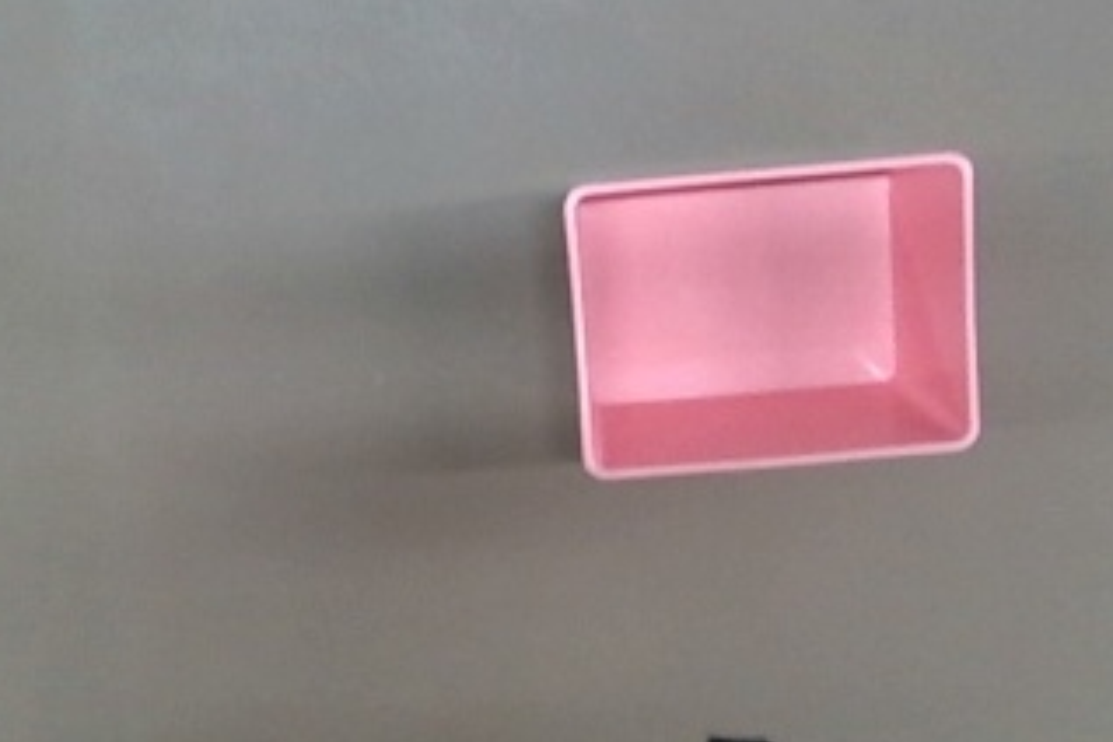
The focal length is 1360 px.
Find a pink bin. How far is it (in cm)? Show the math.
Position in the image: (775, 316)
Edge pixels: (576, 332), (971, 300)
Span in the image = √((971 − 576)² + (332 − 300)²) = 396 px
Real span ≈ 15.2 cm
Depth = focal length × real span / span in the image = 1360 × 15.2 / 396 = 52.2 cm
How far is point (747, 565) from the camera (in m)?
0.575
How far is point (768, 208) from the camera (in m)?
0.549
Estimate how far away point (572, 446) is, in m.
0.569
